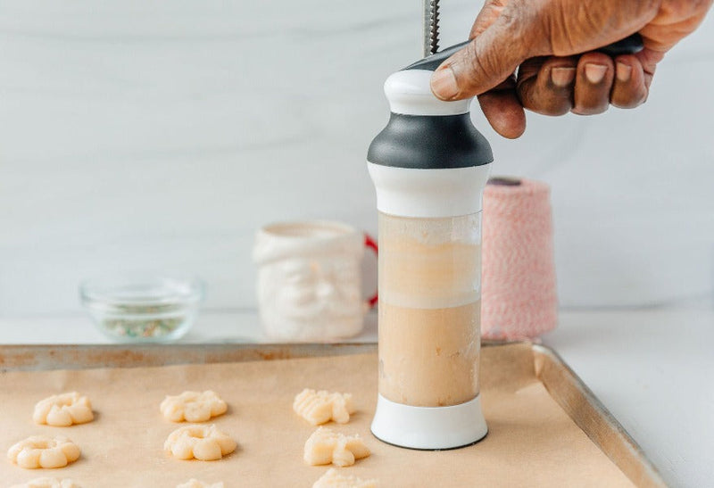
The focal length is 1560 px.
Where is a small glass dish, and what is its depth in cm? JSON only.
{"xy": [143, 306], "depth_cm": 111.6}
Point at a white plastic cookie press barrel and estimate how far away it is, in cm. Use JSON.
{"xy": [429, 190], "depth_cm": 88.7}
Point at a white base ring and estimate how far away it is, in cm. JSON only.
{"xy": [429, 425], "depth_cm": 91.2}
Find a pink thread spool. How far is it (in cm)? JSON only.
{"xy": [517, 261], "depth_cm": 110.0}
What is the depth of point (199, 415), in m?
0.961
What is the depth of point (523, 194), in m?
1.095
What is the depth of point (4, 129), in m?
1.171
